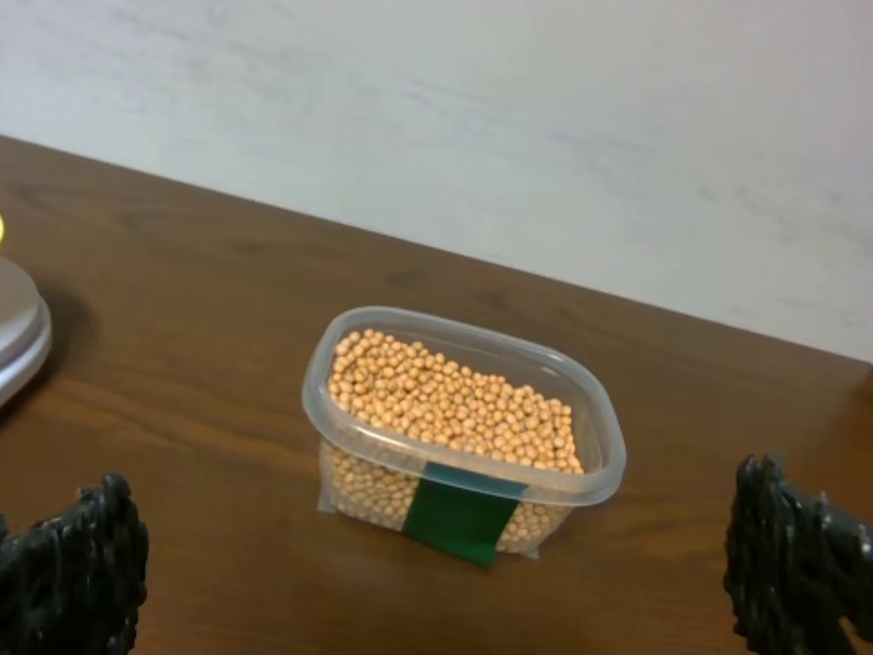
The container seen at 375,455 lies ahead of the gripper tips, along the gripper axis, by 13.4cm.
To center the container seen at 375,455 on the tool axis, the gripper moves 2.1cm left and 8.4cm down.
